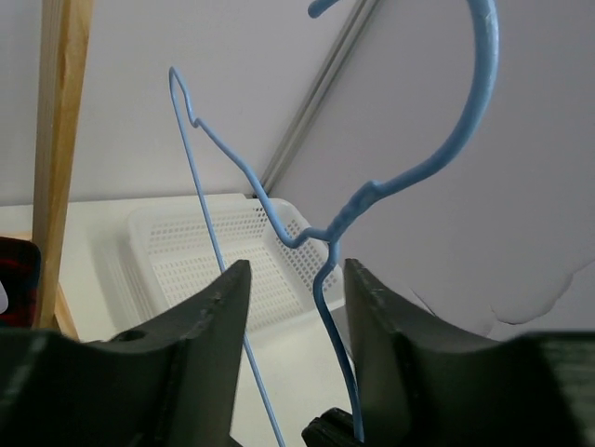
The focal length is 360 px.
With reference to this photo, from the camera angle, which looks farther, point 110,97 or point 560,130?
point 110,97

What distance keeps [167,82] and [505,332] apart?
2.212 ft

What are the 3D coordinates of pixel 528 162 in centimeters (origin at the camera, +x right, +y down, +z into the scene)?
(33.1, -8.7, 52.2)

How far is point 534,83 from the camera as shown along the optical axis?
1.658 feet

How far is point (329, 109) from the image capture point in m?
0.779

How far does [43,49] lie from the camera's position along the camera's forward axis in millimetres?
265

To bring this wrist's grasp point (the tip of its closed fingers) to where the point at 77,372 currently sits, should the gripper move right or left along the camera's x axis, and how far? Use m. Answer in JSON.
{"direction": "left", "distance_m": 0.024}

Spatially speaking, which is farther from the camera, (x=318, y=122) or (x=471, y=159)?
(x=318, y=122)

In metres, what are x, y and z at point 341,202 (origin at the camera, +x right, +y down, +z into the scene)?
(0.089, -0.044, 0.783)

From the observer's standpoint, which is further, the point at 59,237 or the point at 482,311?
the point at 482,311

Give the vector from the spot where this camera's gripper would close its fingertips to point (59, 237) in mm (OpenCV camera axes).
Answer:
(-246, -2, 221)

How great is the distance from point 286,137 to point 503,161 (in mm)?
467

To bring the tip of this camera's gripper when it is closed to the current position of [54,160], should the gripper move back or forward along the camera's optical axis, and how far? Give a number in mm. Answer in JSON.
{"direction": "forward", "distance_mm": 148}

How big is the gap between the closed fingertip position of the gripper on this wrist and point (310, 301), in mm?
603

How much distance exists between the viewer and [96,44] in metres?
0.490

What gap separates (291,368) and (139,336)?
0.597m

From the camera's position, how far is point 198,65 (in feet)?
1.954

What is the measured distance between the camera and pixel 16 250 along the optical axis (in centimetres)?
28.3

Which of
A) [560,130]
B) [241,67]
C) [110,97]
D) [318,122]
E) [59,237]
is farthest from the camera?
[318,122]

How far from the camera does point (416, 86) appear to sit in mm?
632

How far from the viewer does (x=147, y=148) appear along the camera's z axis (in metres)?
0.667

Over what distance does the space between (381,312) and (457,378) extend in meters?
0.043

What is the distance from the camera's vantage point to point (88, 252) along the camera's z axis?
597 millimetres

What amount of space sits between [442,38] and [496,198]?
10.87 inches

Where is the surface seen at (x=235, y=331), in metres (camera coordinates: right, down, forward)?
(-0.021, 0.036, 0.118)

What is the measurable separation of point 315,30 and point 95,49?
0.374 metres

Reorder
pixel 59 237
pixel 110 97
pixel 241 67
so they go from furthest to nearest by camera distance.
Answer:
pixel 241 67, pixel 110 97, pixel 59 237
